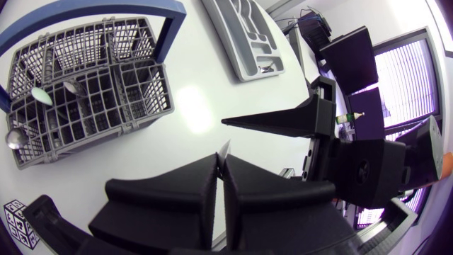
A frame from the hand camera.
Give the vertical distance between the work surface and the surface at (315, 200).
10.9 in.
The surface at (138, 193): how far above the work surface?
9.7 in.
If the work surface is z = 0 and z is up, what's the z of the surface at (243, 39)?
1.3 in.
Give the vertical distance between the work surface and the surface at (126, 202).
9.5 in.
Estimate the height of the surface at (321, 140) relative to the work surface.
9.9 in.
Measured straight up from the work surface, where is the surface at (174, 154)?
0.0 in.
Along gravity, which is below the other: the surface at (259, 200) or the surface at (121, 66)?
The surface at (121, 66).
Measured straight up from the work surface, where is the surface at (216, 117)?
0.0 in.
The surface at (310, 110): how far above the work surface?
9.8 in.
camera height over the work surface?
11.5 in.
